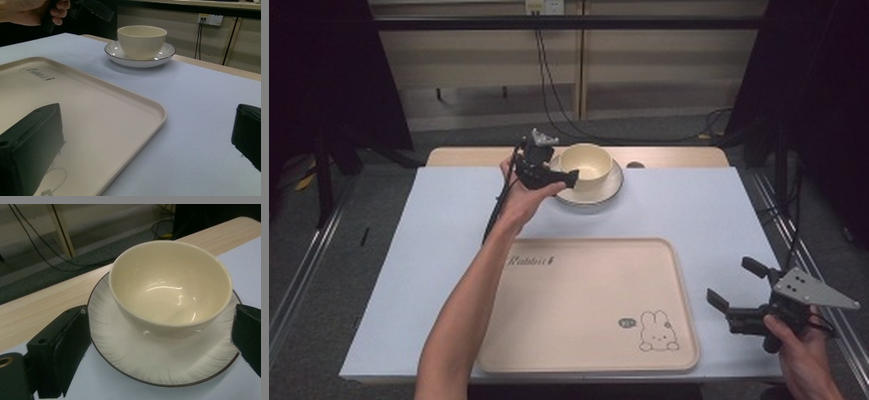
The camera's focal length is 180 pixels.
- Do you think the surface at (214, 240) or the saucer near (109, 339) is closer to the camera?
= saucer near (109, 339)
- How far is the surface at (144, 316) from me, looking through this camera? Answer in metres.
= 0.221
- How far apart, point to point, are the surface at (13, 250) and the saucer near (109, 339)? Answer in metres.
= 1.679
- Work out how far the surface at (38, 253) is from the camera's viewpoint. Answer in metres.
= 1.477
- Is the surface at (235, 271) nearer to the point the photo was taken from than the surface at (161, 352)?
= nope
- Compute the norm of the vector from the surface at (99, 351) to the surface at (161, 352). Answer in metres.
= 0.067
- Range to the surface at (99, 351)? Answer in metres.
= 0.169
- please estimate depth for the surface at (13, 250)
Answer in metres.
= 1.512
